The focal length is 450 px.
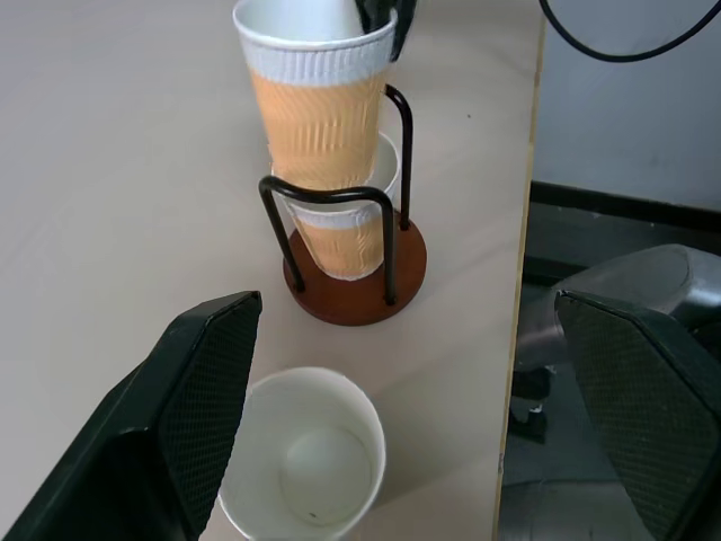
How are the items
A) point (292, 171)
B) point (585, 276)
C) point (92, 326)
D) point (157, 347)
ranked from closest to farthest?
point (157, 347) → point (292, 171) → point (92, 326) → point (585, 276)

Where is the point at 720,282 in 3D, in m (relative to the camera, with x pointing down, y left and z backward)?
(0.009, -0.322, -0.392)

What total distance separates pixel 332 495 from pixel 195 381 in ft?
0.693

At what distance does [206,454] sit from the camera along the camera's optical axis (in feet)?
0.237

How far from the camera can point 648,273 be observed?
43.2cm

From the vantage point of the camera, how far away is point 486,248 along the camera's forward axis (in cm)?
32.8

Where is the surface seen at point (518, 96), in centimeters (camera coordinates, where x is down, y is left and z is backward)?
(-16.0, -14.3, -40.0)

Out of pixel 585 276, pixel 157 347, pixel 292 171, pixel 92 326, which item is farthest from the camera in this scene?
pixel 585 276

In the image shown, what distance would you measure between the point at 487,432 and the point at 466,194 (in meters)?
0.180

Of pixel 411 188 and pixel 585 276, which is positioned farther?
pixel 585 276

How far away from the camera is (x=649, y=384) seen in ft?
0.236

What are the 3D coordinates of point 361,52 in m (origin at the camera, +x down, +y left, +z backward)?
(-0.083, 0.000, -0.166)

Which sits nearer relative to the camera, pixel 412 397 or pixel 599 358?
pixel 599 358

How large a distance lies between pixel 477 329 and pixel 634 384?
8.96 inches

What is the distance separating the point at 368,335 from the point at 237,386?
0.219 m

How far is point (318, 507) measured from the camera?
0.247 m

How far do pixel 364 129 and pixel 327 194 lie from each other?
0.034m

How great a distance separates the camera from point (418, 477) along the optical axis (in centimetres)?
26.1

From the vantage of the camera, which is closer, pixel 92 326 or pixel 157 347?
pixel 157 347

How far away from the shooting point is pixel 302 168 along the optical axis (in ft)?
0.698

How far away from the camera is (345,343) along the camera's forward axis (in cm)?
30.2

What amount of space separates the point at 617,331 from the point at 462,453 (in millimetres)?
210

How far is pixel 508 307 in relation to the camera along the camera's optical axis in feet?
1.005
